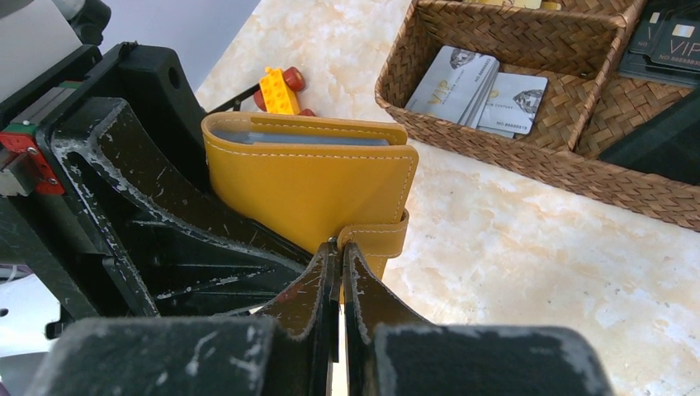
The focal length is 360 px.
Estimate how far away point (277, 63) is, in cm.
46.3
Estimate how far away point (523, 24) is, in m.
0.264
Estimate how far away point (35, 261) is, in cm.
10.8
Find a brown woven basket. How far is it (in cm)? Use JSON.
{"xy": [562, 45], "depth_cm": 26.8}
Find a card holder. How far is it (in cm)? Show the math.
Pixel: (324, 191)
Edges: (212, 185), (405, 201)
Apparent size = √((405 - 212)² + (201 - 185)²) = 194 px
Real size ≈ 7.2 cm
Distance = focal length · real size / apparent size = 360 · 7.2 / 194 = 13.4 cm
